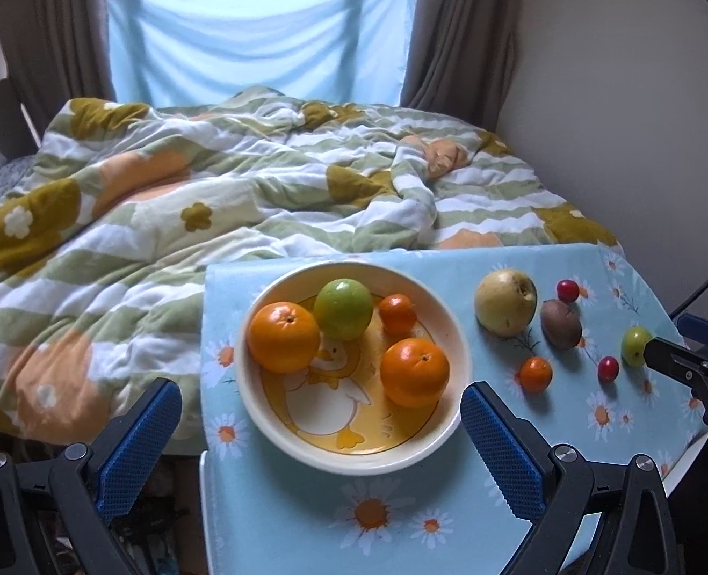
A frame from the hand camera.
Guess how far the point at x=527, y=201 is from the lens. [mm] 839 mm, roughly.
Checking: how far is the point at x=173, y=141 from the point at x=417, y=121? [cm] I get 87.6 cm.
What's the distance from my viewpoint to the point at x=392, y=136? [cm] It's 96.4 cm away.
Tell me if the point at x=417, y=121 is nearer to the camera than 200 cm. yes
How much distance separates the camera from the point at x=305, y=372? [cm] Approximately 27.5 cm.
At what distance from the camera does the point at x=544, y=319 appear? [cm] The depth is 34.2 cm.
